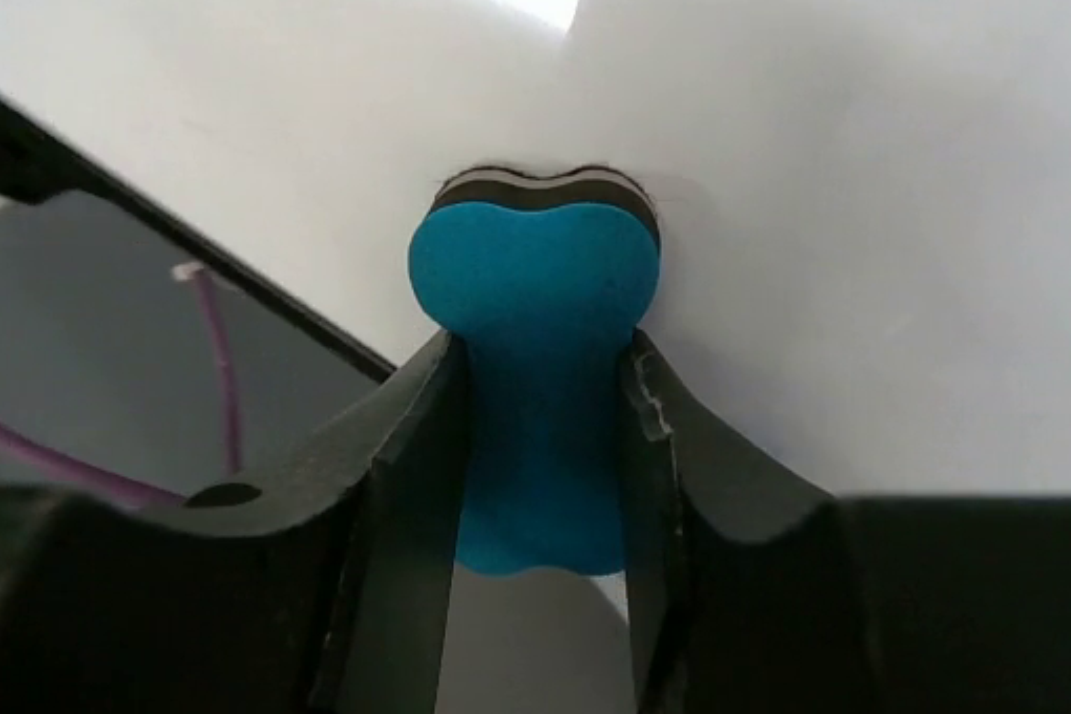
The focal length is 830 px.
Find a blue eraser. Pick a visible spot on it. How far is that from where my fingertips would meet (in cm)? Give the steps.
Where the fingertips would meet: at (547, 350), depth ≈ 14.9 cm
Blue eraser: at (536, 267), depth ≈ 12.5 cm
Ahead = object depth - fingertip depth = 12.5 - 14.9 = -2.4 cm
Right of the fingertips ≈ -0.1 cm
Down from the fingertips ≈ -1.5 cm
Distance = √(ahead² + right² + down²) = √((-2.4)² + (-0.1)² + (-1.5)²) = 2.8 cm
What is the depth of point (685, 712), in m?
0.07
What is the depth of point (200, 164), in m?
0.15
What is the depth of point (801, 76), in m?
0.13
